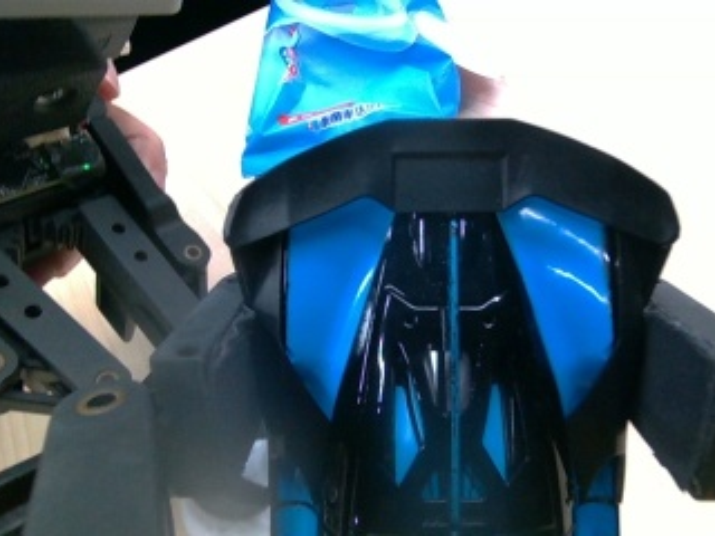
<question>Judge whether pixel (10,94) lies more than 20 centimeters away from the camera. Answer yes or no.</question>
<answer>no</answer>
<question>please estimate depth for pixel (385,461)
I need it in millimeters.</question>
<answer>73 millimeters</answer>
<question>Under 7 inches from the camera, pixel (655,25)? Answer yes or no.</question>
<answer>no</answer>
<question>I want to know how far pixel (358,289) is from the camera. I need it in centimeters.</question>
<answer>7.1 centimeters</answer>
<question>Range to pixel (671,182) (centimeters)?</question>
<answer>23.2 centimeters</answer>
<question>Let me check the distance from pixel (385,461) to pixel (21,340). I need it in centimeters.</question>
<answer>9.0 centimeters</answer>
